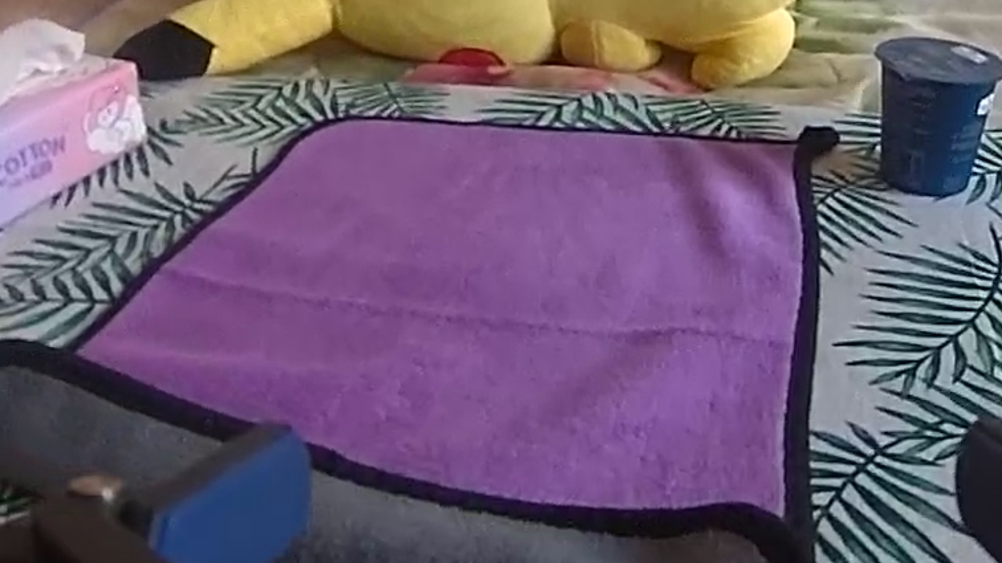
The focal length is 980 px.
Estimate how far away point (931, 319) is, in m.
0.36
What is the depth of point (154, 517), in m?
0.09
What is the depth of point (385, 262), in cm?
38.7
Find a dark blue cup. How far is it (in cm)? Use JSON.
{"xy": [937, 86], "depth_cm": 42.7}
